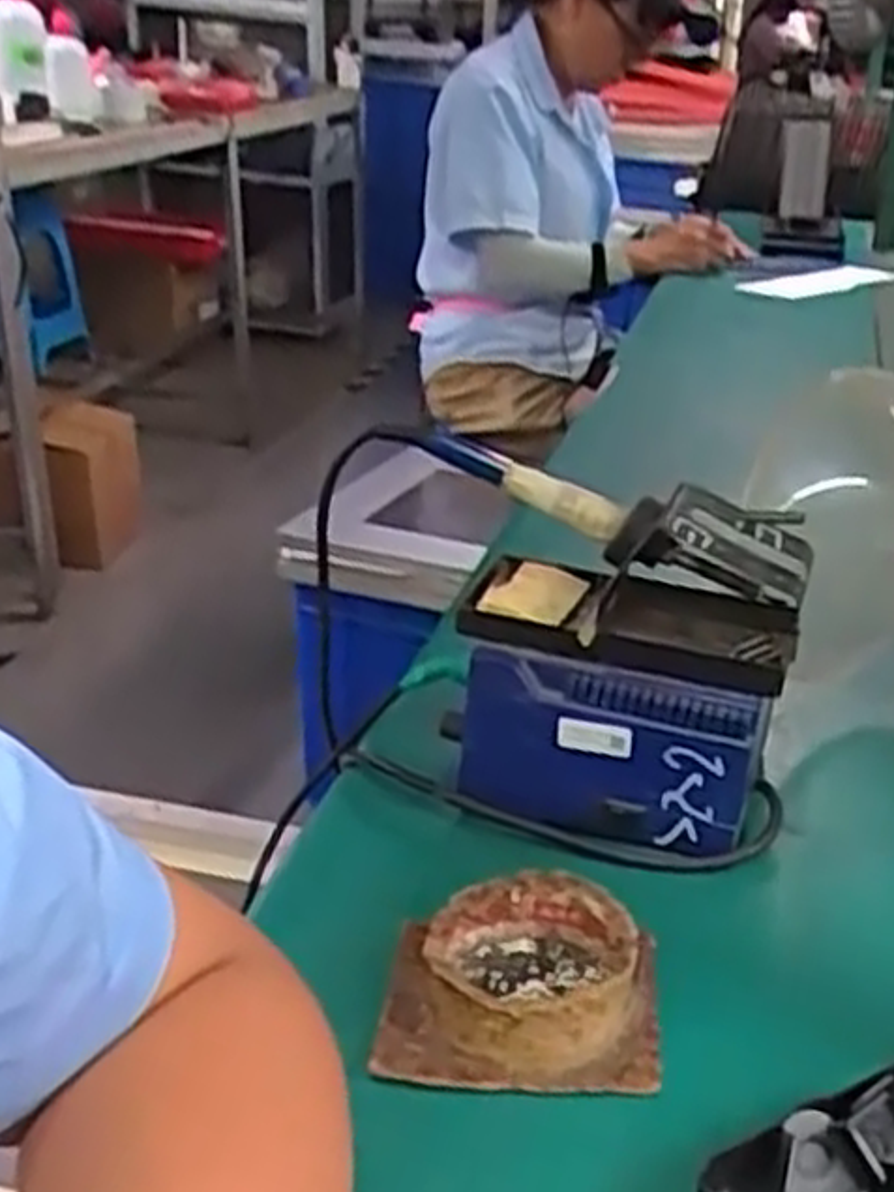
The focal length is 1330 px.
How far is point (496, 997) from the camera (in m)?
0.520
